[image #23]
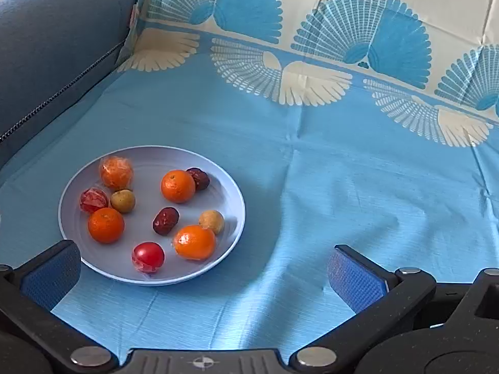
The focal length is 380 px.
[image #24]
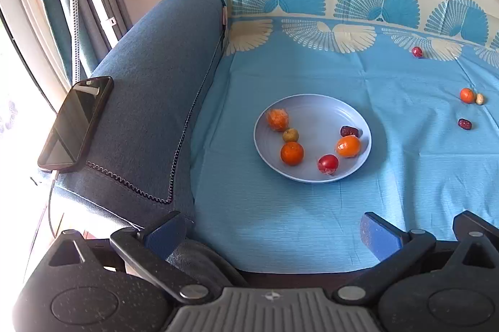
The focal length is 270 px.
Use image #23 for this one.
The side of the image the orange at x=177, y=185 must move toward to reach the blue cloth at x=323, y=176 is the right.
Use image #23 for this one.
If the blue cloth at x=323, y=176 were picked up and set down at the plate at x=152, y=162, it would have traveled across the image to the left.
